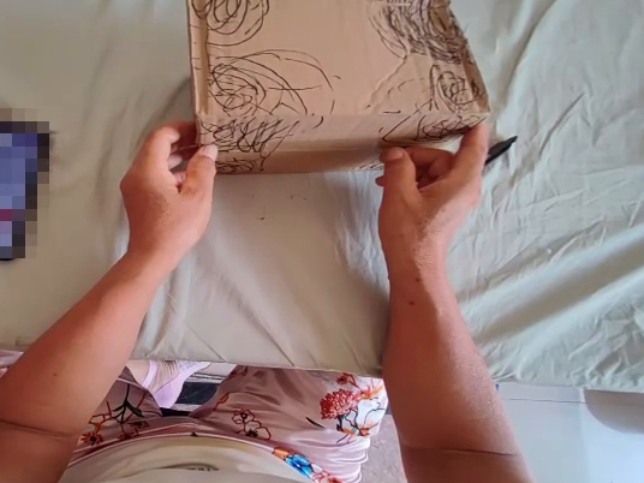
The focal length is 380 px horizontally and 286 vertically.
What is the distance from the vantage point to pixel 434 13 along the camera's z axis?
0.330 meters

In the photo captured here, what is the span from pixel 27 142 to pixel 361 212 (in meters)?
0.330

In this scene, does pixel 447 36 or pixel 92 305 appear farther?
pixel 447 36

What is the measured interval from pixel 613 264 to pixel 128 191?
45.6 centimetres

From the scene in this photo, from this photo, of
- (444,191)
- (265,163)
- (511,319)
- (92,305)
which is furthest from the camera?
(511,319)

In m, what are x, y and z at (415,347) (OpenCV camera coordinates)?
(0.068, 0.110, 0.322)

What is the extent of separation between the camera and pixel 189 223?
257 mm

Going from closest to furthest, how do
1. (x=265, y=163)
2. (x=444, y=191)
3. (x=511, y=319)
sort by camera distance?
(x=444, y=191) < (x=265, y=163) < (x=511, y=319)

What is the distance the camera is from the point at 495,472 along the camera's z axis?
295 mm

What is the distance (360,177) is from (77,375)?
335 millimetres

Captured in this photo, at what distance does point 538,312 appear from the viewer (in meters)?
0.414

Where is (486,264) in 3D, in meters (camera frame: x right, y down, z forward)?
(0.145, 0.031, 0.410)

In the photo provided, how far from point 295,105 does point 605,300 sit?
381mm

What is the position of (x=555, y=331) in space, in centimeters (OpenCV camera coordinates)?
(20.5, 11.2, 41.7)

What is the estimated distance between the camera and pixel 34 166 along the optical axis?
0.306 meters

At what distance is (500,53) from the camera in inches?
19.17

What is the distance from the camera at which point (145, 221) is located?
243 millimetres

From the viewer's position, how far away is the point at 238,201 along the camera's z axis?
34.8cm

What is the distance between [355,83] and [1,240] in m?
0.340

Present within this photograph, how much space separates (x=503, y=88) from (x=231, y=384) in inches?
20.62

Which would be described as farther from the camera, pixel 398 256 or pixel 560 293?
pixel 560 293

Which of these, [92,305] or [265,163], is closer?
[92,305]

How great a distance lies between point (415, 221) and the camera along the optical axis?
0.305 metres
